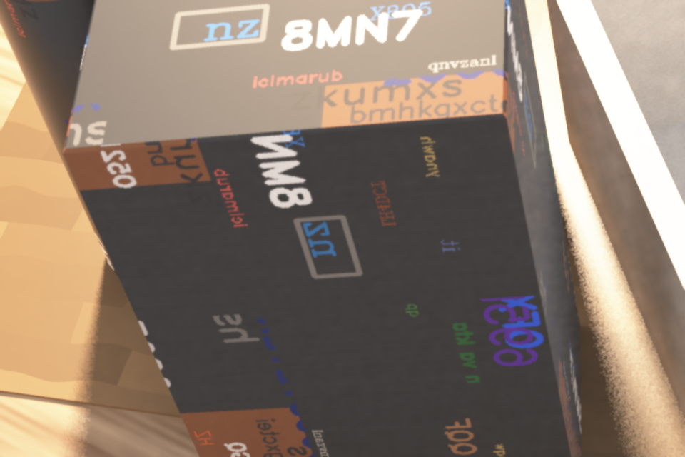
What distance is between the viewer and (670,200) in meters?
0.491

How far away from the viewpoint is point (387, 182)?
16.78 inches

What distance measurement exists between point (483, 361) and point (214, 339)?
0.065 meters

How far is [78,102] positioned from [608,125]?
0.152 meters

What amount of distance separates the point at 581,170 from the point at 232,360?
6.39 inches

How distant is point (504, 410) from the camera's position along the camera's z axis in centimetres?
49.1

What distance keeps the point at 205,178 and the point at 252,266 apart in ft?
0.104

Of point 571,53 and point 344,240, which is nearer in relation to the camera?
point 344,240

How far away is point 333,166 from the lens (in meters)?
0.423

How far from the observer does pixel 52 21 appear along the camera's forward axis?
50.9 centimetres

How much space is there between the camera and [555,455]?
1.657 ft

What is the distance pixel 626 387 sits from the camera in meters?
0.548

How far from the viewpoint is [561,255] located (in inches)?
20.43

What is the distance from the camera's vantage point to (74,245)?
62.2 centimetres

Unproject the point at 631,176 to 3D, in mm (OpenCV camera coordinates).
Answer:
(73, -13, 503)

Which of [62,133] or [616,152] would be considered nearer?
[616,152]

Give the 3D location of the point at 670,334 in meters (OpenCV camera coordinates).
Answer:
(0.086, 0.028, 0.518)

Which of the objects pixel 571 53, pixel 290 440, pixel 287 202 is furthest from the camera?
pixel 571 53

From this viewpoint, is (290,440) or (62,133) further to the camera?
(62,133)

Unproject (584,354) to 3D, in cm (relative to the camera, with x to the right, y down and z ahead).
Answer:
(6.8, 3.5, 55.8)

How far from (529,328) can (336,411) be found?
60 millimetres

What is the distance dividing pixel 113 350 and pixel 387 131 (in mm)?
203

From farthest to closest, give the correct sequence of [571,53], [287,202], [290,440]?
[571,53] > [290,440] > [287,202]
